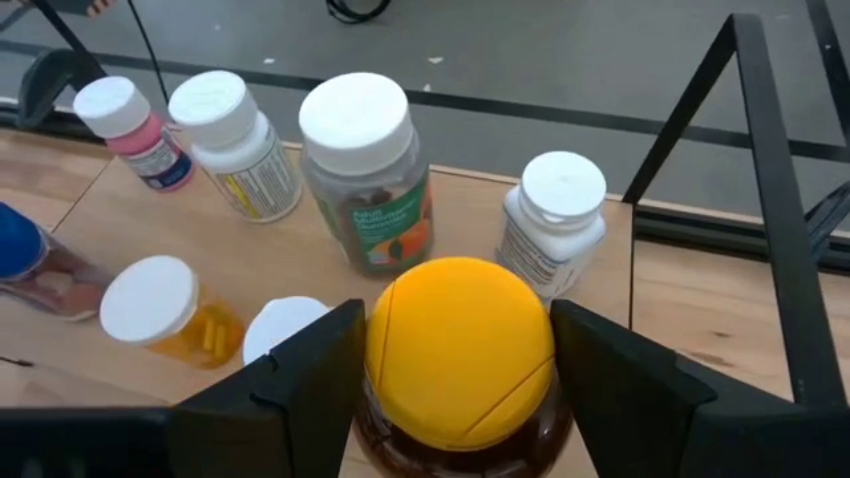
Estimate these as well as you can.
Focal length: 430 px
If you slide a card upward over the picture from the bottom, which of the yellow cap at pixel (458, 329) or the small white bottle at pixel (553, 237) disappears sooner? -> the yellow cap
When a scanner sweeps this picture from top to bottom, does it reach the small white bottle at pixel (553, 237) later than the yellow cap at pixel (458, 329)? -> no
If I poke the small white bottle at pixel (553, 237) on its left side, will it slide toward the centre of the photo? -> no
